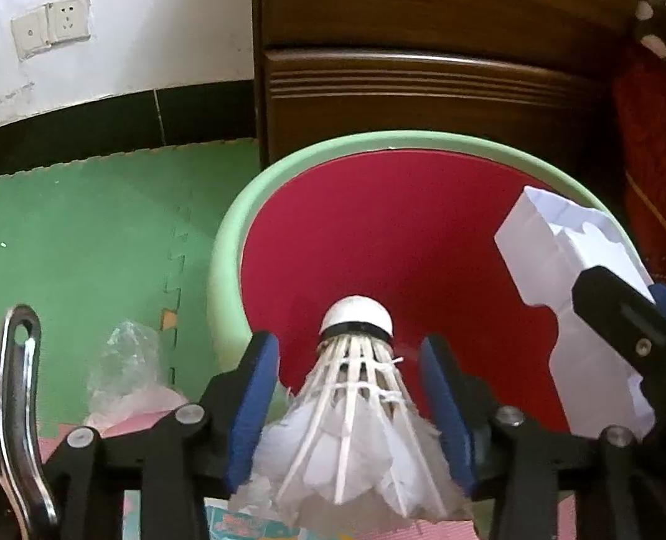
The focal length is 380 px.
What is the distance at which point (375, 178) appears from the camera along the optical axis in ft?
0.89

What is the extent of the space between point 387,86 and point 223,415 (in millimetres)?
302

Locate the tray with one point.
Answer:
[568,267]

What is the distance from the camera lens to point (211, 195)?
1.926ft

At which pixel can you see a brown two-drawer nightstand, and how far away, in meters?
(425, 6), 0.246 meters

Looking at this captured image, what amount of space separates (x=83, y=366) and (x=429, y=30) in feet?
1.68

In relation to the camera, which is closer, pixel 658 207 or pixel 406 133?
pixel 406 133

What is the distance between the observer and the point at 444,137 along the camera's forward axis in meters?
0.26

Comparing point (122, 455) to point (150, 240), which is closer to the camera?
point (122, 455)

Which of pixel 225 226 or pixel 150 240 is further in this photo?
pixel 150 240

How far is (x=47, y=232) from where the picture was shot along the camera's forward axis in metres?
0.52

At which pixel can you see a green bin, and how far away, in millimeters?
(238, 230), 176 millimeters

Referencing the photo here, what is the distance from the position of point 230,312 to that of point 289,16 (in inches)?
8.97

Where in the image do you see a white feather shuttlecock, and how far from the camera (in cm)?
(356, 416), 9.3 cm

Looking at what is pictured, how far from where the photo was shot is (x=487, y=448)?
6.9 cm

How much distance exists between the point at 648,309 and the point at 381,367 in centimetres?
8.2

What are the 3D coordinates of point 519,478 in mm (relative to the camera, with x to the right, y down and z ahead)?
(34, 39, 56)

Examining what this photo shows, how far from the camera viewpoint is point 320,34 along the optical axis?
10.14 inches

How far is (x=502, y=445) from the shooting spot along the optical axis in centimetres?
6.9

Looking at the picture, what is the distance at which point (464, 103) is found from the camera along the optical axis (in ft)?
1.06

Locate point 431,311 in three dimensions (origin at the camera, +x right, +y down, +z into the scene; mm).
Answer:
(97, 41, 369)
